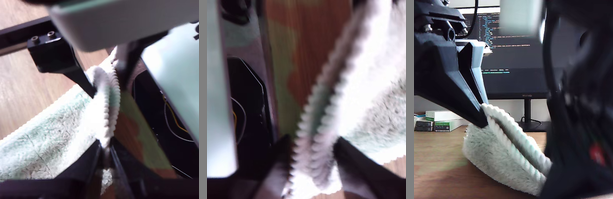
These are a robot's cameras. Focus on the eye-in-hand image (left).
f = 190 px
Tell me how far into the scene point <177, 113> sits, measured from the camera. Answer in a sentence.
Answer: It's about 8.0 in away.
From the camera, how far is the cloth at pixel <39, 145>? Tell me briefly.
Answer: About 8.3 in.
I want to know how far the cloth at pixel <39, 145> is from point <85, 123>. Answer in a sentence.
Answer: I get 2.3 in.
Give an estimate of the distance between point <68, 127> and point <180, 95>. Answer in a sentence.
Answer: It's about 5.0 in.
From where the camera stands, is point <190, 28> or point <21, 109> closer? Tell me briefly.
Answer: Looks like point <190, 28>.
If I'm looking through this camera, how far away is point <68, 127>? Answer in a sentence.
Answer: It's 8.3 in away.
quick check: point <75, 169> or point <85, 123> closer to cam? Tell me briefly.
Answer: point <75, 169>
